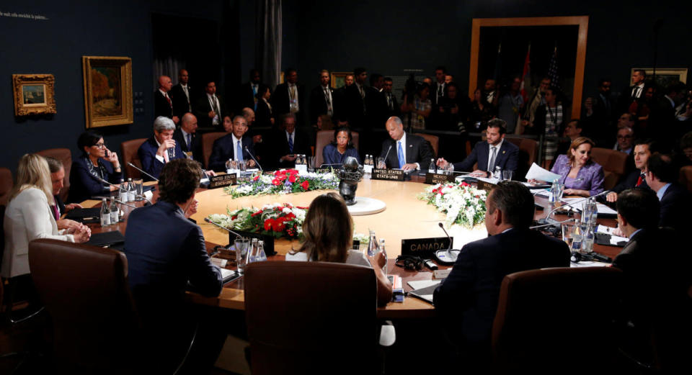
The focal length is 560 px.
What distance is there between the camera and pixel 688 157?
4.91 meters

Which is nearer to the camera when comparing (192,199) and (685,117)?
(192,199)

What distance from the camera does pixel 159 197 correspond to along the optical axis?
2.62 m

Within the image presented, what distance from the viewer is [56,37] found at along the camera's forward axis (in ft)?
20.2

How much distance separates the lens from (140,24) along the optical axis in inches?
284

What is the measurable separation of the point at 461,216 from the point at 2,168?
318cm

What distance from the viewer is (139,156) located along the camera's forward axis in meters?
5.46

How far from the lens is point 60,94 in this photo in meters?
6.29

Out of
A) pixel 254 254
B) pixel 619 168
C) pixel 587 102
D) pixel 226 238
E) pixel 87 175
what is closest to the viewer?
pixel 254 254

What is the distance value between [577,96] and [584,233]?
6.57m

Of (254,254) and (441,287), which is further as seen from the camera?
(254,254)

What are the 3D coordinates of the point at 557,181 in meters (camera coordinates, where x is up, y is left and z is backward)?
(0.05, -1.57, -4.19)

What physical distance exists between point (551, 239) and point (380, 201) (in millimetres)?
1964

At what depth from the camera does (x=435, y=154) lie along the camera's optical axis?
20.1 ft

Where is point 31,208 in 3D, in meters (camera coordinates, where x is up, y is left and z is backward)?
(-0.11, 1.68, -3.02)

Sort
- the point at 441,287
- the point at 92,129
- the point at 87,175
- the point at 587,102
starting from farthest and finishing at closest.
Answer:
the point at 587,102, the point at 92,129, the point at 87,175, the point at 441,287

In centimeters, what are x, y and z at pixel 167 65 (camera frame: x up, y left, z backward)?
(196, 286, -905)

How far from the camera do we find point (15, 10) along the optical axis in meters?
5.66

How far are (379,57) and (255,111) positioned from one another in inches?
114

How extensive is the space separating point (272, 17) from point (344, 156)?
4083 mm

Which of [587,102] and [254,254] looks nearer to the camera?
[254,254]

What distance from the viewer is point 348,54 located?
10367 millimetres

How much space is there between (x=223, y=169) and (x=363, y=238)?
3.08m
